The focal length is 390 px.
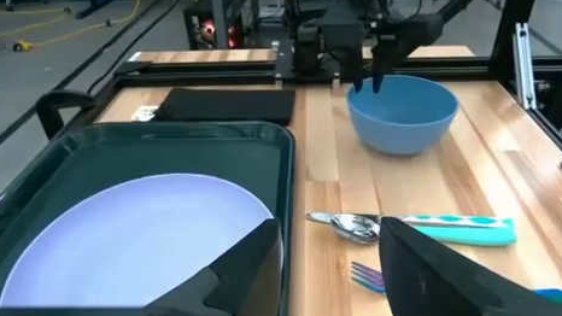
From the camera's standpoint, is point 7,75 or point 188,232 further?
point 7,75

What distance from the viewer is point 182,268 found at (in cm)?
39.5

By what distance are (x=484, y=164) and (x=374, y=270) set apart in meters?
0.25

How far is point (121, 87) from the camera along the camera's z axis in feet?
2.51

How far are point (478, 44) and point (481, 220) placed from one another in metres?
3.01

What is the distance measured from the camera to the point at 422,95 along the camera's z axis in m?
0.56

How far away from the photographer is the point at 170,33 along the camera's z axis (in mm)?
3639

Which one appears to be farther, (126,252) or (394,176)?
(394,176)

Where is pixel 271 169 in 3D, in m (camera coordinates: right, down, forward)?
(-0.012, 0.016, 0.533)

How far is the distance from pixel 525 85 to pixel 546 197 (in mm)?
269

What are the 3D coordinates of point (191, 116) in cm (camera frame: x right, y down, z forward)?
(-14.7, -6.8, 65.3)

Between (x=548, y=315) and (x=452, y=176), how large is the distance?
487 mm

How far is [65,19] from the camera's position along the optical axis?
13.545ft

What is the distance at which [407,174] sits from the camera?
1.677 ft

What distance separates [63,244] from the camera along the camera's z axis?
39.8 cm

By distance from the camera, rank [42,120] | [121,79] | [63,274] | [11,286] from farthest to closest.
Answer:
[121,79], [42,120], [63,274], [11,286]

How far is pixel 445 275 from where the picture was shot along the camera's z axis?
0.07m

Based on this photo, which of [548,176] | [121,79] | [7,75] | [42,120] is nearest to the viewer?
[548,176]

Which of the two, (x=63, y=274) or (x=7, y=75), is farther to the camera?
(x=7, y=75)

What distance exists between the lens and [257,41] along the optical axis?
9.804 feet

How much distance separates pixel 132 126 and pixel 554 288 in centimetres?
57.9

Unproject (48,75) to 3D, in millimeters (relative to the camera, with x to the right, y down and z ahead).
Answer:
(-1749, -622, 3022)

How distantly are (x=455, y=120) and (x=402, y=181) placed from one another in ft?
0.64
